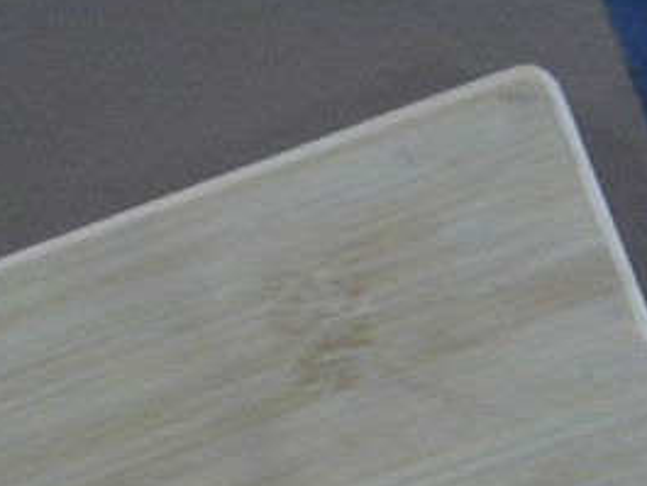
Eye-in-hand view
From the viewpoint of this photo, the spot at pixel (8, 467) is 0.156 metres away.
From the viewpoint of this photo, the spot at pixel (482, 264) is 0.161 metres away.
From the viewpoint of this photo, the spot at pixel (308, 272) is 0.160 metres away.
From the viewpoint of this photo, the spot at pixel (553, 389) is 0.159 metres away.
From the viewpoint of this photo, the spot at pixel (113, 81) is 0.176 metres away.
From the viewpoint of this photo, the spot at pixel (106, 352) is 0.158 metres away.
